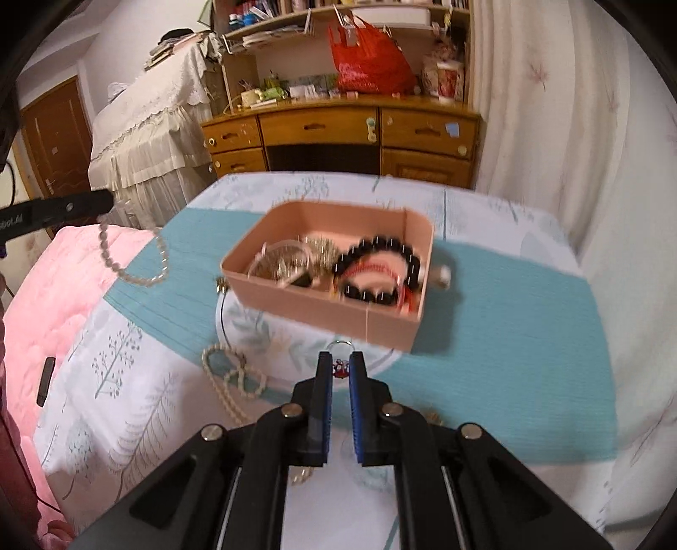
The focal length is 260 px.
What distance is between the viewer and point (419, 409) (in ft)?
0.54

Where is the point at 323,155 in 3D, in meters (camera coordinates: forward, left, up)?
(0.925, 0.061, 0.539)

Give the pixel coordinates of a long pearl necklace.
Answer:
(224, 394)

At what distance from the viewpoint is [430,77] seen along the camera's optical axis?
805mm

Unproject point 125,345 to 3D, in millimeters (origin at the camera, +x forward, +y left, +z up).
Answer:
(220, 246, -62)

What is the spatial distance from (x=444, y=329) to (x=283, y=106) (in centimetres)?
98.3

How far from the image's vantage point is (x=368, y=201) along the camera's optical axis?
0.35m

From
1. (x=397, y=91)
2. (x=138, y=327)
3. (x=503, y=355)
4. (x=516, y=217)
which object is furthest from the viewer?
(x=397, y=91)

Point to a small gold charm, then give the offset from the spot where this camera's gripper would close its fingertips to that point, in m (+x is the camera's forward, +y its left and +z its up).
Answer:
(220, 288), offset (0.130, 0.128, 0.040)

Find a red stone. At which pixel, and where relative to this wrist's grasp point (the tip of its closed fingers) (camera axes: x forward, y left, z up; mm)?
[340, 367], offset (2, 0, -3)

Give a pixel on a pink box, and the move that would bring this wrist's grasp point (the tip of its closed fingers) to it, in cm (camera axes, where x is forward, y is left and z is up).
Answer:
(313, 305), offset (6.7, 2.0, 2.6)

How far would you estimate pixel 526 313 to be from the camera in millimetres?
206

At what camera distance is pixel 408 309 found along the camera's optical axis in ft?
0.70

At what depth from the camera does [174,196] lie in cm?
115.0

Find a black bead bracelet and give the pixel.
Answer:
[381,266]

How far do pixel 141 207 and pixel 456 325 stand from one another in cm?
183.4

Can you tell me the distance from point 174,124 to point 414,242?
1.33 metres

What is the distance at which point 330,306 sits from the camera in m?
0.19

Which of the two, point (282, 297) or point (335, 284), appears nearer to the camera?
point (282, 297)

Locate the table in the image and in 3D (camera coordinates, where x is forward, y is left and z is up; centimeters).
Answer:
(507, 338), at (19.3, -15.1, -4.2)

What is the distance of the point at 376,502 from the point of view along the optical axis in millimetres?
125

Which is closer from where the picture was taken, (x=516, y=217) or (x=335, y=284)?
(x=335, y=284)

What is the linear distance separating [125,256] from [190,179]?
717 millimetres
